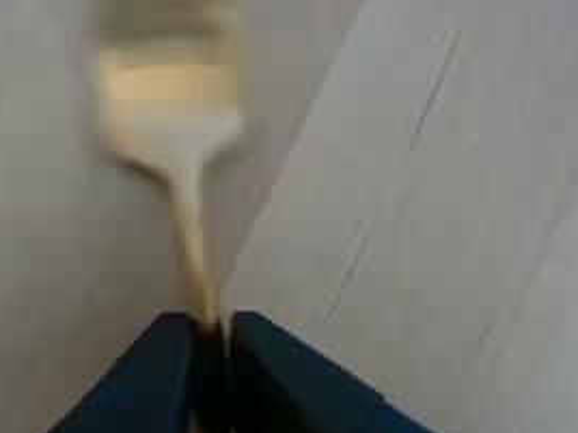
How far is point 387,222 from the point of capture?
0.113m

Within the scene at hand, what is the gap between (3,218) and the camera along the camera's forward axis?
94mm

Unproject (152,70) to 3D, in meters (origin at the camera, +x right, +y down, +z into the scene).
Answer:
(-0.020, -0.021, 0.100)

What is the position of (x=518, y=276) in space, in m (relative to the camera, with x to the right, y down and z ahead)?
(0.035, 0.009, 0.118)

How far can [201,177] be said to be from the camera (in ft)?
0.329

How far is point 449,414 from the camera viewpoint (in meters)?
0.113

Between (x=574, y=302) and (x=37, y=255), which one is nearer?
(x=37, y=255)

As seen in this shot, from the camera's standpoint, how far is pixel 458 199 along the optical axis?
4.60 inches

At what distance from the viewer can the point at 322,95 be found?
11.2 centimetres

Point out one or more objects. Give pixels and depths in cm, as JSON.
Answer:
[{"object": "gold fork", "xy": [169, 115], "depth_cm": 9.9}]

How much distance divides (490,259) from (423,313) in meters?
0.014

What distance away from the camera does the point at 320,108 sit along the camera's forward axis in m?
0.111

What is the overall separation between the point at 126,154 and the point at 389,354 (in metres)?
0.050

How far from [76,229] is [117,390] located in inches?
1.22

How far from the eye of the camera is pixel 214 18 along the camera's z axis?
0.343 ft

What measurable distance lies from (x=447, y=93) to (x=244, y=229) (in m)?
0.040

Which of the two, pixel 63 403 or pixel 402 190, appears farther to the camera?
pixel 402 190
